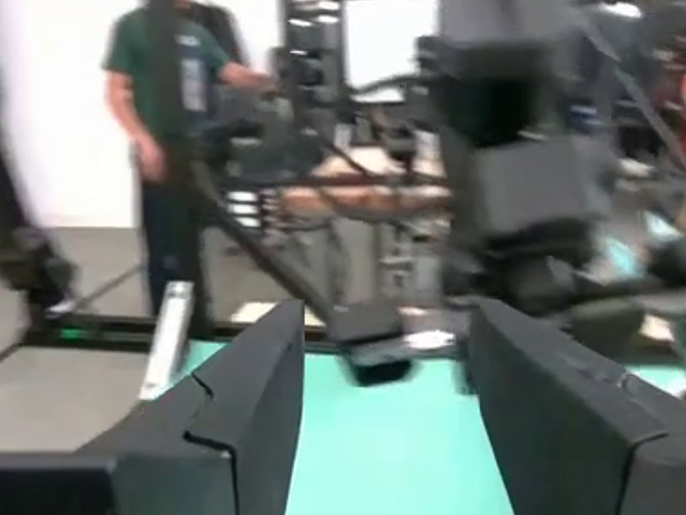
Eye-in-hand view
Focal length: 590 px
Range to point (48,252), in millimetres?
Answer: 810 millimeters
how much further back is point (99,6) compared to point (475,444)
Answer in millimetres.
Answer: 3017 millimeters
What's nearer the camera in this picture, point (15,55) or point (179,441)?
Answer: point (179,441)
Check which of point (641,276) and point (438,424) is farther from the camera.
Answer: point (438,424)
Any idea how far point (475,444) is from point (438,424), in millimetres?
Answer: 48 millimeters
